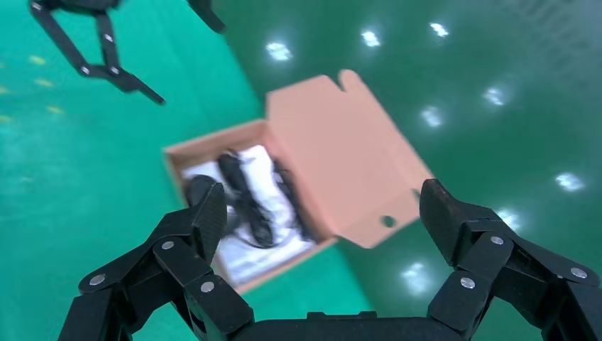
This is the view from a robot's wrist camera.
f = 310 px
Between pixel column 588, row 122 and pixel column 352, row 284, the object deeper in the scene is pixel column 588, row 122.
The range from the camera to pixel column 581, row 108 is 79.0 cm.
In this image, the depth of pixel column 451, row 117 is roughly 70.7 cm.
